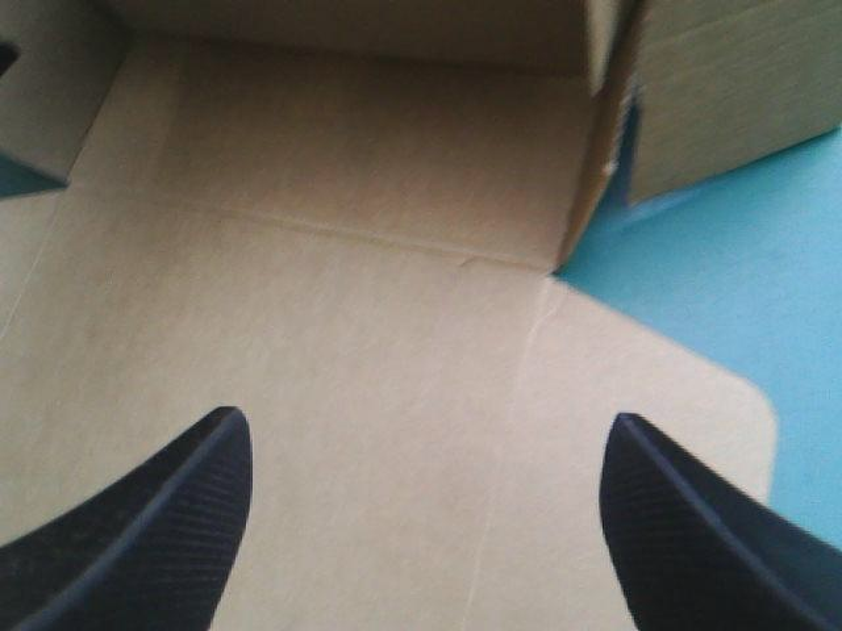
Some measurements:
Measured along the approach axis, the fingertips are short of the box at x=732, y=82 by 4.7in.
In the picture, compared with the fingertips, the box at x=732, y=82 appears higher.
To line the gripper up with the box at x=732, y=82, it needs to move 3.9in right.
